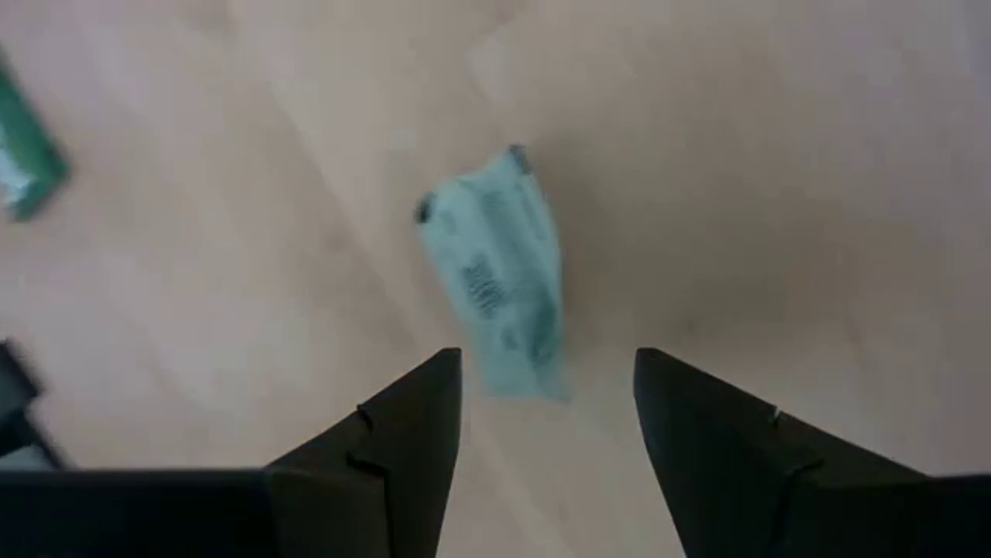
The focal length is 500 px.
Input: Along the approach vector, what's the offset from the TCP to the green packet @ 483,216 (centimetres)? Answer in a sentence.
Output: In the pointing direction, the distance still to close between the jaws and the green packet @ 483,216 is 1.9 cm.
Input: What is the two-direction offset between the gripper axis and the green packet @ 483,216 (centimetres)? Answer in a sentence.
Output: The alignment correction needed for the green packet @ 483,216 in the gripper's own frame is 1.4 cm to the left and 2.9 cm up.
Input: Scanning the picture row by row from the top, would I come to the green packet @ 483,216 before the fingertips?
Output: Yes.
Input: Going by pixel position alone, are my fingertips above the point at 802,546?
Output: Yes.
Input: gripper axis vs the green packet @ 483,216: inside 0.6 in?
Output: no
